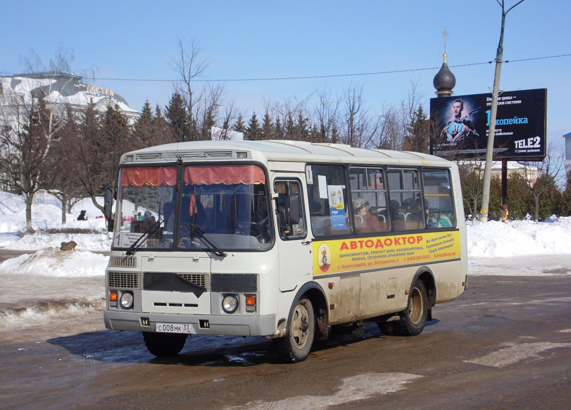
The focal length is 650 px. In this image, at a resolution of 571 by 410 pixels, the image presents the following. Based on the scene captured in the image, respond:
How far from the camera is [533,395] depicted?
662 centimetres

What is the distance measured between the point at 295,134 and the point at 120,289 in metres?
24.5

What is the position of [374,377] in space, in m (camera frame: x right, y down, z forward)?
(1.02, 1.98, 7.46)

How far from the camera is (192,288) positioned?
7.65 m

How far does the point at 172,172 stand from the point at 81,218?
42535 millimetres

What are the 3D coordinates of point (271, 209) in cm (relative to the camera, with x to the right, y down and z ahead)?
(-17, 5, 773)

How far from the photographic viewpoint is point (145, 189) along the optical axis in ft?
26.8

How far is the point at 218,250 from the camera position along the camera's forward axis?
755 centimetres

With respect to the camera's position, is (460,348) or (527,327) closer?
(460,348)

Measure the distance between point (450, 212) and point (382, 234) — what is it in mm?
2332

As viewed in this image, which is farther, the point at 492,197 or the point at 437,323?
the point at 492,197

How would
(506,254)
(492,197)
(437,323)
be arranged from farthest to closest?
(492,197)
(506,254)
(437,323)

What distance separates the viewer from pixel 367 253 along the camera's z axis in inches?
372

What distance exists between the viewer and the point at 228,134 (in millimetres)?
31969

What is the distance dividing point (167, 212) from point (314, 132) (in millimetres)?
24348

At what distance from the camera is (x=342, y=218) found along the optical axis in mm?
9117

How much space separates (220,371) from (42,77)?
126 feet

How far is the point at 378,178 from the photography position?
10.1 m

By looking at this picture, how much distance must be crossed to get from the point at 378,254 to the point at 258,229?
2.68m

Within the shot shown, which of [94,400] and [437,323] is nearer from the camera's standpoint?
[94,400]

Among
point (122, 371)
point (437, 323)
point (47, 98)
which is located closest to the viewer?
point (122, 371)

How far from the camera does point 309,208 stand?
8531 millimetres

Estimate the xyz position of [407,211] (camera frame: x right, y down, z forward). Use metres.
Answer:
(1.99, 0.10, 10.59)
